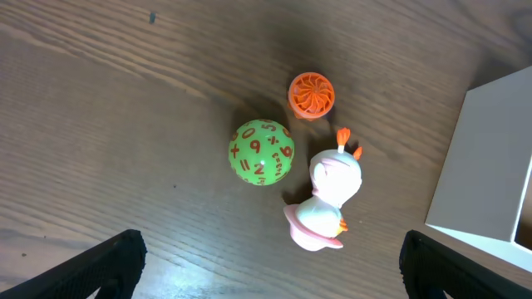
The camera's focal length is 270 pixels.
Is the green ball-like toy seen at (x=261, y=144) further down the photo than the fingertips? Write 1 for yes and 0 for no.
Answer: 0
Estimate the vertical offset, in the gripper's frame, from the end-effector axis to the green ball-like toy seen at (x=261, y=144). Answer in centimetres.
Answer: down 3.0 centimetres
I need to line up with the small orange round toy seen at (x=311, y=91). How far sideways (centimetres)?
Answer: right 4.8 centimetres
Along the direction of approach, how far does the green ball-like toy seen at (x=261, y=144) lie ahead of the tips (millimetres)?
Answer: about 148 millimetres
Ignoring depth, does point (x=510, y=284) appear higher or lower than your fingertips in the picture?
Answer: lower
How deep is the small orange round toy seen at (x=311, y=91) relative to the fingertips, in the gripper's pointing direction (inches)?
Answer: about 8.8 inches
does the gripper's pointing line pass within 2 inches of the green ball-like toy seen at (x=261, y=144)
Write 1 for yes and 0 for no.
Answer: 1
